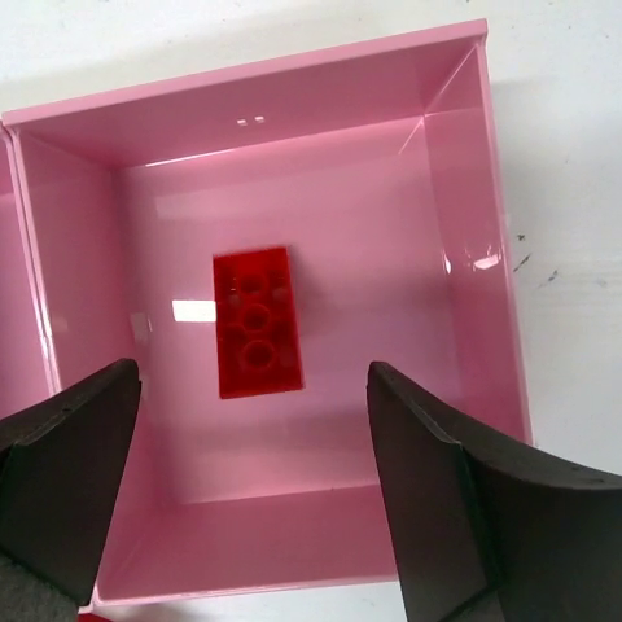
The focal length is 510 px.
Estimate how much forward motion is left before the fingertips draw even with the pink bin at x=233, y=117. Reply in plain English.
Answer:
The pink bin at x=233, y=117: 8.6 cm.
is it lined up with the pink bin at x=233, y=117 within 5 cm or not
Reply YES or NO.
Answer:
YES
